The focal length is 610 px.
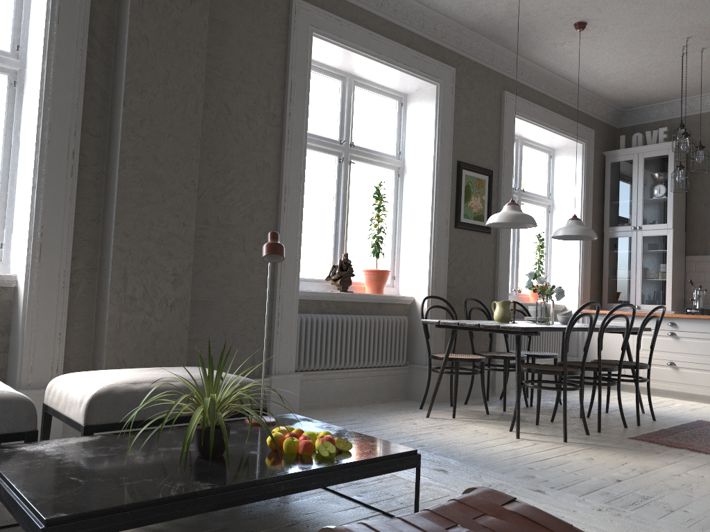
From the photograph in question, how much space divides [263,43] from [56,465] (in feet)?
10.3

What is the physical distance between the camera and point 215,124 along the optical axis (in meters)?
3.97

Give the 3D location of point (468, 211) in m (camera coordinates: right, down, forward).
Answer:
(0.80, -0.50, 5.68)

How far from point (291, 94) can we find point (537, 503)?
10.1 ft

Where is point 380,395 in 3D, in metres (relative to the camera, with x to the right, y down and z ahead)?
(-0.01, 1.09, 5.19)

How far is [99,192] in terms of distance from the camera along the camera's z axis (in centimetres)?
347

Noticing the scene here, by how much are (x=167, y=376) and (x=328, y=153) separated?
2796 mm

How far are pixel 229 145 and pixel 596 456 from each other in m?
2.99

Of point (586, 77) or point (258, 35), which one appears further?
point (586, 77)

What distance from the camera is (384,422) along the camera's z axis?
14.1 ft

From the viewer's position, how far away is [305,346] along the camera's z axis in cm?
461

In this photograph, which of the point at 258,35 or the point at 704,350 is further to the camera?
the point at 704,350

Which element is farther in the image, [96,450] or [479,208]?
[479,208]

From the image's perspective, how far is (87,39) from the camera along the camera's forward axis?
3.41 m

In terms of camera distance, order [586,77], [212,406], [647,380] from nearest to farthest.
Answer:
[212,406] → [647,380] → [586,77]

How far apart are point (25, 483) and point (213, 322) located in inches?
87.4

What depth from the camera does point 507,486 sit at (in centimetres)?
291

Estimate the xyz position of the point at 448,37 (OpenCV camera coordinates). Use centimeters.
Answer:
(60, -204, 549)

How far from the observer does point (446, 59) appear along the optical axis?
18.1ft

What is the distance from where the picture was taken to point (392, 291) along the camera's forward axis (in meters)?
5.53

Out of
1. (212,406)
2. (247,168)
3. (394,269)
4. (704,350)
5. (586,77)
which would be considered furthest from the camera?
(586,77)

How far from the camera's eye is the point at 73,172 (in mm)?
3354

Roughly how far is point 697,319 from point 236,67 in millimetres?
4880
